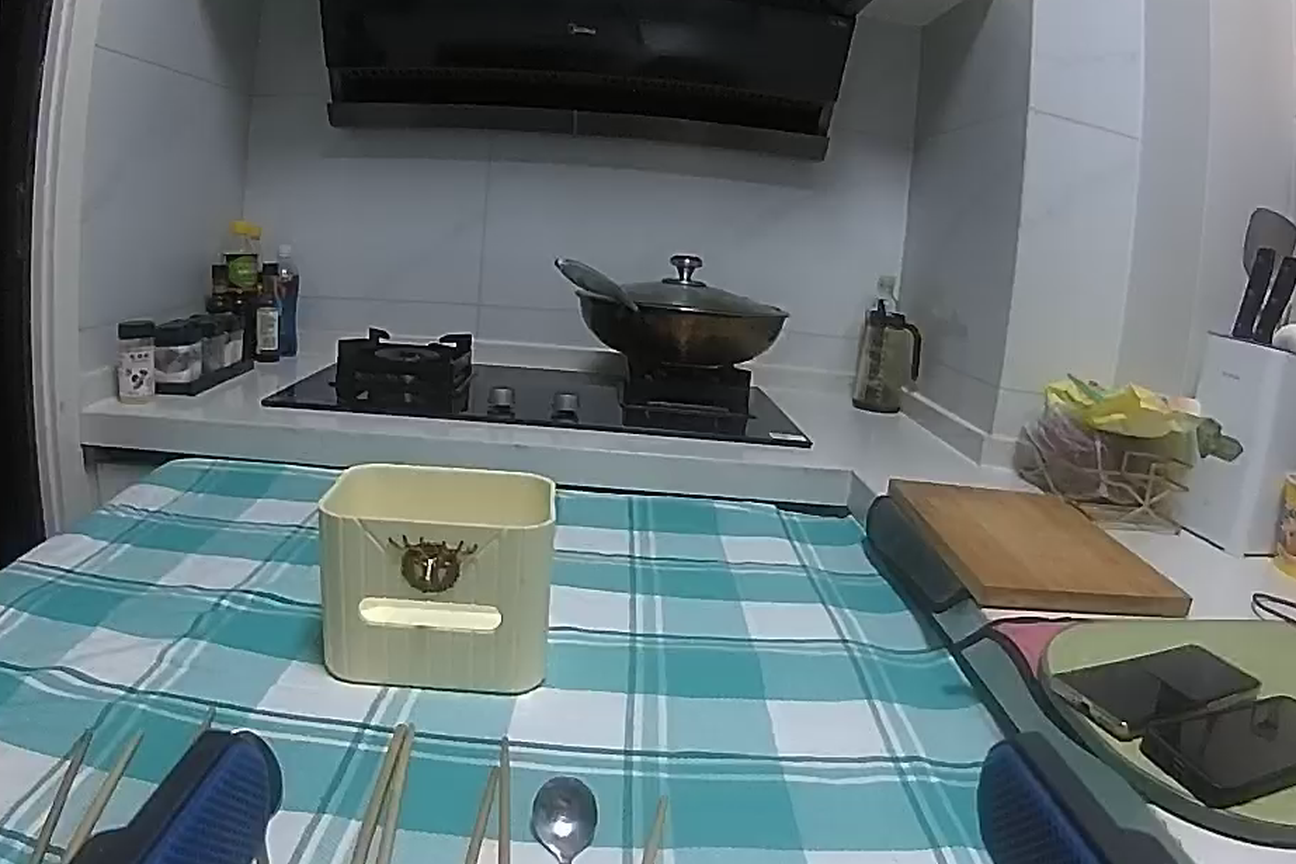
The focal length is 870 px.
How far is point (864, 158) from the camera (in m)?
1.502
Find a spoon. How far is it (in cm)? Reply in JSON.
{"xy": [566, 811], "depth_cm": 44.4}
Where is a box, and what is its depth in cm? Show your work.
Position in the image: (434, 558)
Edges: (322, 570), (549, 585)
Size in pixels = √((549 - 322)² + (585 - 570)²) = 227 px
Physical size ≈ 15.6 cm
Depth = focal length × physical size / size in pixels = 870 × 15.6 / 227 = 59.8 cm
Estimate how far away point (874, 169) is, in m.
1.508
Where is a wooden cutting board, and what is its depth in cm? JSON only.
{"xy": [1020, 551], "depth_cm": 72.9}
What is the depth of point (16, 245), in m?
0.882
